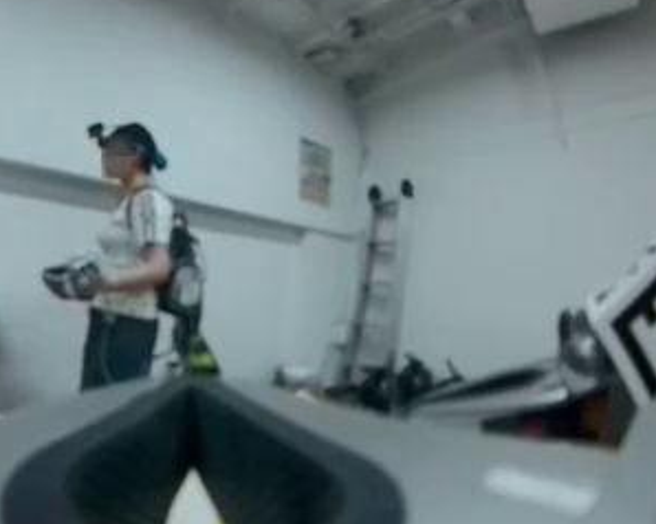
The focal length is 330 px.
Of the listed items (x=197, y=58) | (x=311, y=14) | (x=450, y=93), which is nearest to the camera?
(x=197, y=58)

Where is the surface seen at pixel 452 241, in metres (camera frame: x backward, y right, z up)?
(-2.847, 1.013, 0.153)

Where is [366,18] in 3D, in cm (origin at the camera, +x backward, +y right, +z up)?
(-252.0, 47.5, 201.6)

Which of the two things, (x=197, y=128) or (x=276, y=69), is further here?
(x=276, y=69)

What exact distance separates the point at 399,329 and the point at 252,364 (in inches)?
51.58

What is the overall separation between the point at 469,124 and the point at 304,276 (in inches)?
74.00

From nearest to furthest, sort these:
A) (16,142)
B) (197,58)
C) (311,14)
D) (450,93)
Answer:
(16,142) → (197,58) → (311,14) → (450,93)

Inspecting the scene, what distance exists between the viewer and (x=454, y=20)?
2.521 m

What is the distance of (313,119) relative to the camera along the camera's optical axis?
2.827 meters

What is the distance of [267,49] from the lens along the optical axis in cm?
238.6

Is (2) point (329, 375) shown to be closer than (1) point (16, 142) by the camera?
No

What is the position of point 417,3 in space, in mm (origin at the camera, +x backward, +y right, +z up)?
(-2354, 882, 2000)

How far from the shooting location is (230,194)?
7.000 feet

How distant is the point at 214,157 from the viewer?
201.7 centimetres

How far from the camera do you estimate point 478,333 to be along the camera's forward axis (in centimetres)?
267.3

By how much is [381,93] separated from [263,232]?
1970 millimetres

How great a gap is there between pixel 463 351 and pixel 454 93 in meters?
2.102

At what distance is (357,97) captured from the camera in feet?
11.052

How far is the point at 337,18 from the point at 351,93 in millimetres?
932

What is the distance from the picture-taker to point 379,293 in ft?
10.316

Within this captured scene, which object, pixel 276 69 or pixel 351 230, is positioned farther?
pixel 351 230

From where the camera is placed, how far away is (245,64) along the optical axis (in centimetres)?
220.1

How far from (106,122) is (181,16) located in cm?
101.8
